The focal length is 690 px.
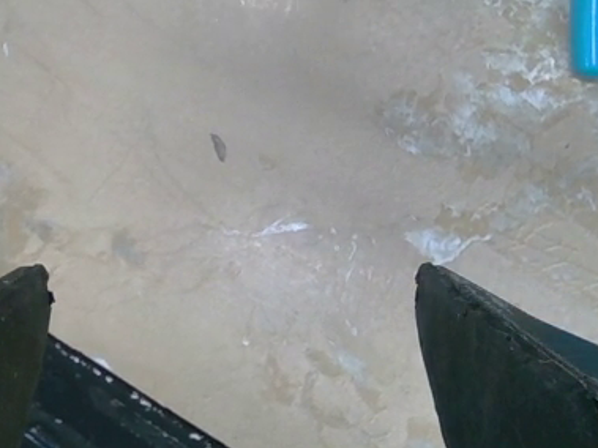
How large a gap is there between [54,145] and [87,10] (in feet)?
0.249

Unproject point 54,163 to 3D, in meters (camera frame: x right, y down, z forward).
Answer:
(-0.136, -0.034, 0.368)

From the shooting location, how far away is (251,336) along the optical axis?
13.26 inches

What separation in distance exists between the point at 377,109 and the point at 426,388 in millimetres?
124

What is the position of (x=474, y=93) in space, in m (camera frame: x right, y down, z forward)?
(0.070, -0.053, 0.284)

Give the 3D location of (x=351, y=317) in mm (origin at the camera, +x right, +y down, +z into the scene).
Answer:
(22, 42, 317)

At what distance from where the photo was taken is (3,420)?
0.389 feet

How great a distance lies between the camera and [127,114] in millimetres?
347

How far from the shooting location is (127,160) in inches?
13.80

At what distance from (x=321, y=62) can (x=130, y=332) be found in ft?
0.574

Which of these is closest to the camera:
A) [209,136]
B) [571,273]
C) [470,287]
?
[470,287]

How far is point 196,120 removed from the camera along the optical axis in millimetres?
333

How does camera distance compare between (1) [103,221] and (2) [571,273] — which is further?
(1) [103,221]

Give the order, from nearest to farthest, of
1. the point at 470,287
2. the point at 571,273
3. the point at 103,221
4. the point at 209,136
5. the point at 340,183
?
the point at 470,287
the point at 571,273
the point at 340,183
the point at 209,136
the point at 103,221

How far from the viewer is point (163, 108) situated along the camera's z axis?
338 millimetres

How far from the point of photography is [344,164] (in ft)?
1.011

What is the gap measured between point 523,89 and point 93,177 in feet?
0.711

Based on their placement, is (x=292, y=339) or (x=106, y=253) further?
(x=106, y=253)

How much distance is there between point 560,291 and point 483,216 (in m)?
0.041

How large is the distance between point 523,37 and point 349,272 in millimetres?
122

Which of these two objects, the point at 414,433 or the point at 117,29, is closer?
the point at 414,433

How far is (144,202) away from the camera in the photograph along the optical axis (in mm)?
350

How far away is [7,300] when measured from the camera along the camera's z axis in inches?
4.69
